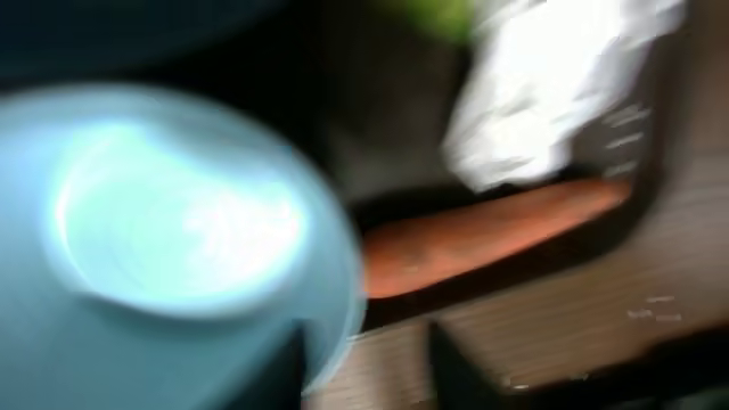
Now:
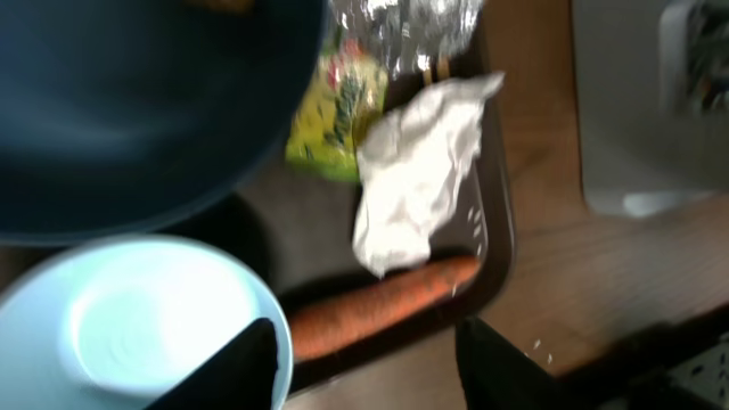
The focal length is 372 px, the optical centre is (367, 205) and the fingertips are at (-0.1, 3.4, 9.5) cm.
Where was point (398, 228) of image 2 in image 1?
[518, 122]
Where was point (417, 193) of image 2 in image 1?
[556, 71]
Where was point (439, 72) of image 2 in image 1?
out of view
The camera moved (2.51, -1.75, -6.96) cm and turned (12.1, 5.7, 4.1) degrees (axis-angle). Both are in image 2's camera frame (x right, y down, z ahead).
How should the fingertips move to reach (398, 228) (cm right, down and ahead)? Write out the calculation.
Same point in image 1: (518, 122)
Lens distortion: small
Corrected for the turn = (518, 122) rotated by (-12.1, -5.7, -4.1) degrees = (470, 195)
Shift in x = 470 − 398 = 72 px
Pixels from centre = 470 − 367 = 103 px
Depth = (focal length × move right − pixels from centre × move ahead) / shift = (372 × 2.51 − 103 × (-6.96)) / 72 = (933.72 − (-716.88)) / 72 = 1650.6 / 72 = 22.9 cm
Right of the camera = (x − centre x) × depth / focal length = (398 − 367) × 22.9 / 372 = 1.9 cm
Down from the camera = (y − centre y) × depth / focal length = (228 − 205) × 22.9 / 372 = 1.4 cm
From the fingertips = (right, down, depth) − fingertips = (1.9, 1.4, 22.9) − (-0.1, 3.4, 9.5) = (2.0, -2.0, 13.4) cm
Would the fingertips close on that exact spot? no
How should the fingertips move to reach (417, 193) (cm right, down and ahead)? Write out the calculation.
Same point in image 1: (556, 71)
Lens distortion: small
Corrected for the turn = (556, 71) rotated by (-12.1, -5.7, -4.1) degrees = (497, 148)
Shift in x = 497 − 417 = 80 px
Pixels from centre = 497 − 367 = 130 px
Depth = (focal length × move right − pixels from centre × move ahead) / shift = (372 × 2.51 − 130 × (-6.96)) / 80 = (933.72 − (-904.8)) / 80 = 1838.52 / 80 = 23.0 cm
Right of the camera = (x − centre x) × depth / focal length = (417 − 367) × 23.0 / 372 = 3.1 cm
Down from the camera = (y − centre y) × depth / focal length = (193 − 205) × 23.0 / 372 = -0.7 cm
From the fingertips = (right, down, depth) − fingertips = (3.1, -0.7, 23.0) − (-0.1, 3.4, 9.5) = (3.2, -4.1, 13.5) cm
Would the fingertips close on that exact spot? no
